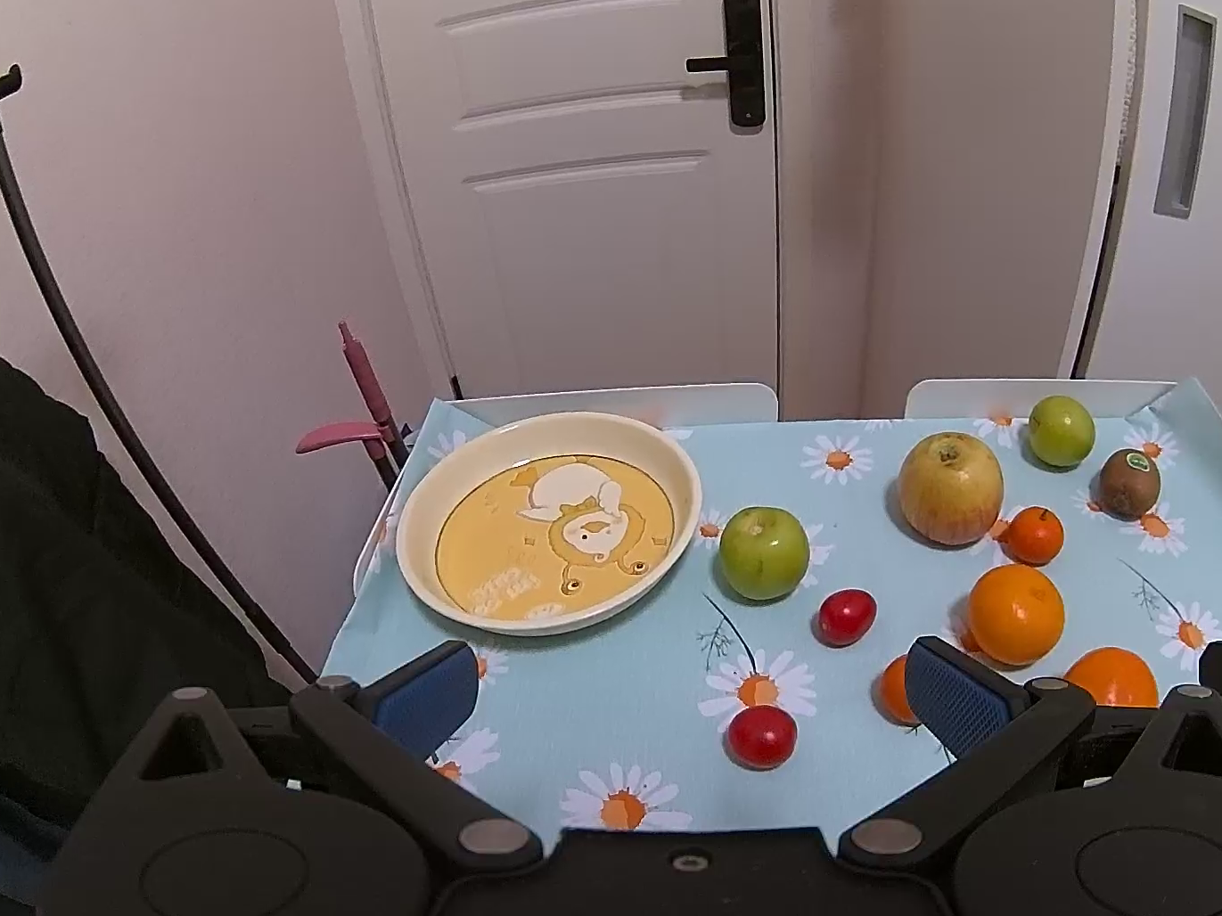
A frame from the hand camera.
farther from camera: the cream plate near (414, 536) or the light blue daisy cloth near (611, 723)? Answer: The cream plate.
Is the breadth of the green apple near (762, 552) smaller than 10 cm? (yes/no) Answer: Yes.
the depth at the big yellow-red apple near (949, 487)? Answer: ~38.9 cm.
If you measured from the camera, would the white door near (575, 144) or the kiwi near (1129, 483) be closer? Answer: The kiwi.
